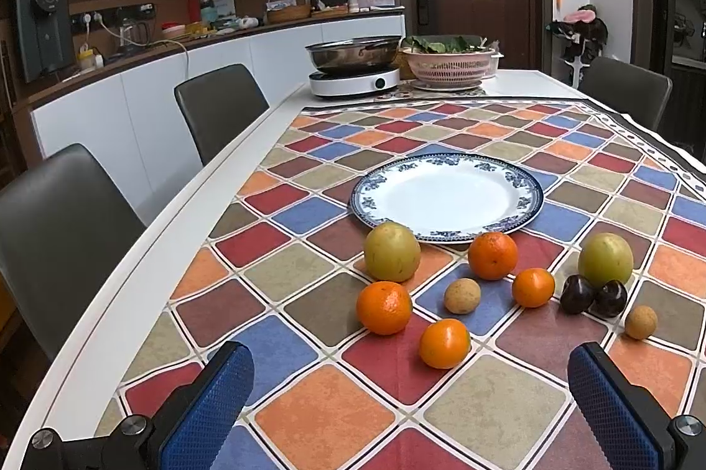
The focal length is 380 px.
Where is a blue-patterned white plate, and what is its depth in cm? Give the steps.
Position in the image: (454, 197)
Opposite edges: (349, 202), (542, 193)
Size in the image = sqrt((542 - 349)**2 + (202 - 193)**2) = 193 px
True size ~ 21.8 cm
Distance = focal length * true size / size in the image = 380 * 21.8 / 193 = 42.9 cm
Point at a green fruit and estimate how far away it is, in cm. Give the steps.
Position in the image: (392, 253)
Opposite edges: (364, 251), (420, 251)
Size in the image = 420 - 364 = 56 px
True size ~ 4.5 cm
Distance = focal length * true size / size in the image = 380 * 4.5 / 56 = 30.5 cm
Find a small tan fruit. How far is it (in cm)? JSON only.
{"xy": [461, 298], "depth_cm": 27.5}
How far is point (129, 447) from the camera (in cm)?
5.3
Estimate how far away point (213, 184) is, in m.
0.53
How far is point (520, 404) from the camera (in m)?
0.21
